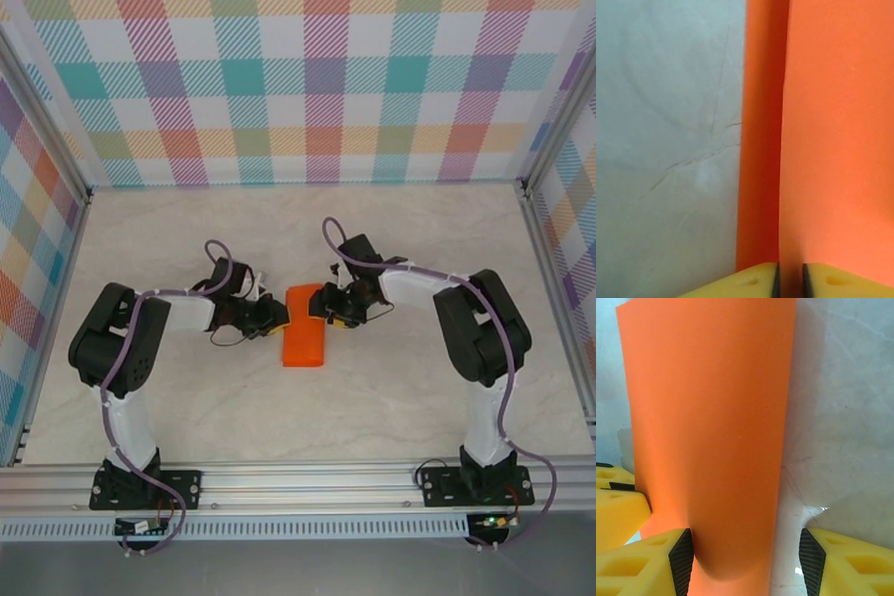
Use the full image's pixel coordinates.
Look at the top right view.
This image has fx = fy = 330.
What side-to-side motion aligns the claw with the sheet at (862, 119) (mm)? Reply in plain English. -> Around 21 millimetres right.
How much does the wrist need to advance for the fingertips to be even with the sheet at (862, 119) (mm)? Reply in plain English. -> 25 millimetres or so.
